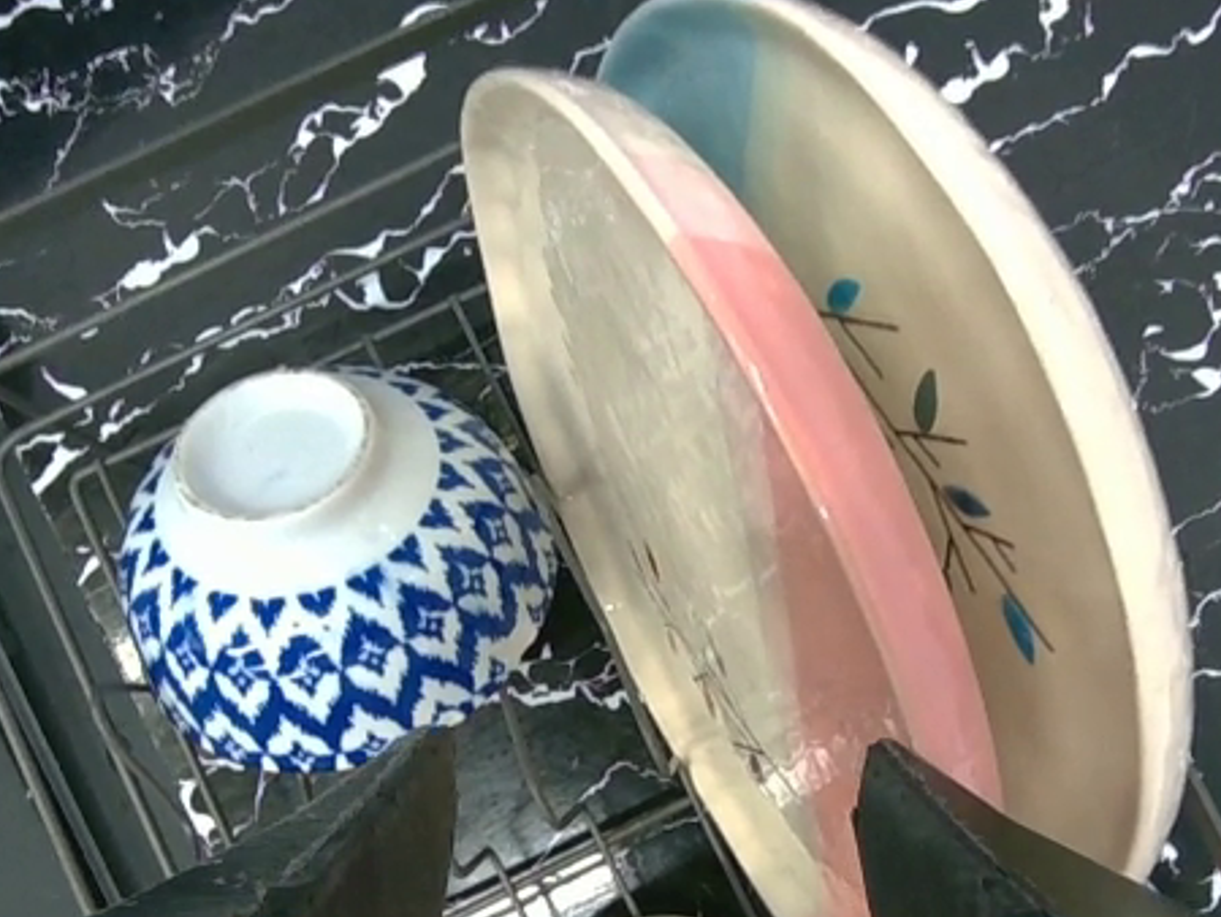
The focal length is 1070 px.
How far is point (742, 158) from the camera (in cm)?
19.6
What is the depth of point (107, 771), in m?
0.34
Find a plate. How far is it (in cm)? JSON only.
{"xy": [845, 638], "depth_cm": 16.5}
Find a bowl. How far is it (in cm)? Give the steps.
Position in the image: (337, 565)
Opposite edges: (137, 642), (518, 477)
Size in the image = √((518 - 137)² + (642 - 477)²) = 415 px
Real size ≈ 9.9 cm
Distance = focal length · real size / size in the image = 1070 · 9.9 / 415 = 25.5 cm
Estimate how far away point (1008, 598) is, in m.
0.18
